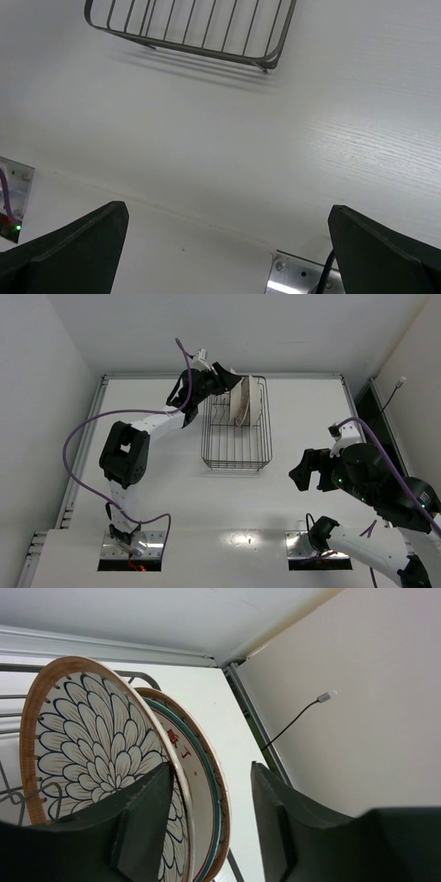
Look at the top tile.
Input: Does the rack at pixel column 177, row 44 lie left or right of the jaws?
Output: Left for the rack at pixel column 177, row 44.
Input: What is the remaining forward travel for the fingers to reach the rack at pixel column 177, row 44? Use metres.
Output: 0.286 metres or so.
